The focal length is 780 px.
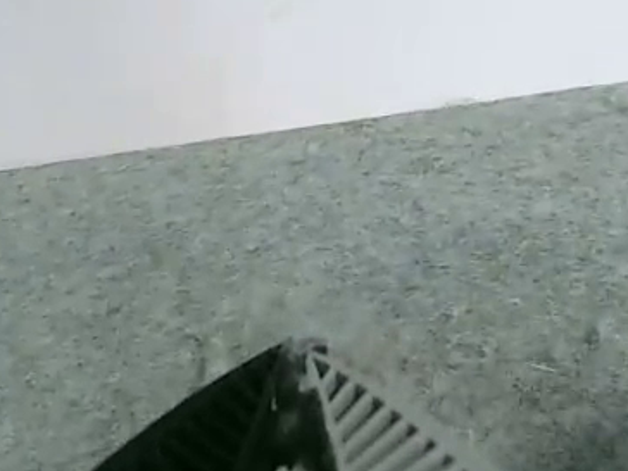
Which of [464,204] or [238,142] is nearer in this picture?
[464,204]

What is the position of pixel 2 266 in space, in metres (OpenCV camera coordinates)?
(-0.152, 0.015, 0.382)

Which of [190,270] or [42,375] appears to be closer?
[42,375]

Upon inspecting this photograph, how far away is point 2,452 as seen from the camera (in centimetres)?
27.9

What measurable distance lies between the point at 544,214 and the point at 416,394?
0.389 ft

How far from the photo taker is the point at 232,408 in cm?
11.7

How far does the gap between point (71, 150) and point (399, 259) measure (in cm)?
24.6

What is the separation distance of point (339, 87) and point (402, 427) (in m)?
0.361

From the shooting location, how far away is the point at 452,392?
0.266 m

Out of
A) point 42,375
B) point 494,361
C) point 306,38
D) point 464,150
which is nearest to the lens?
point 494,361

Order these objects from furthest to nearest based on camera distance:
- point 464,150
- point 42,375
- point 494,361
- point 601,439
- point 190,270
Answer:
1. point 464,150
2. point 190,270
3. point 42,375
4. point 494,361
5. point 601,439

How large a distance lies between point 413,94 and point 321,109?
0.054m

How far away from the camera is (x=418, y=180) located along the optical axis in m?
0.384

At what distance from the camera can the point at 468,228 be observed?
34.4 cm

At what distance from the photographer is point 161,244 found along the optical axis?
37.4cm

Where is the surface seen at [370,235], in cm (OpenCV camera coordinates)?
(2.5, 0.0, 35.2)

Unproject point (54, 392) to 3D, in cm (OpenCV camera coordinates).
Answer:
(-10.0, 6.1, 30.1)

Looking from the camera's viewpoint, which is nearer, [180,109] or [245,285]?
[245,285]

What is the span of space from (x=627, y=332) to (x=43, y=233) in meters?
0.282

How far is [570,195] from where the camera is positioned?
1.153 feet

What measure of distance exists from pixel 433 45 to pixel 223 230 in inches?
6.37

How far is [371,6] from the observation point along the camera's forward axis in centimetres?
42.3

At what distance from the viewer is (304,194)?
391 millimetres
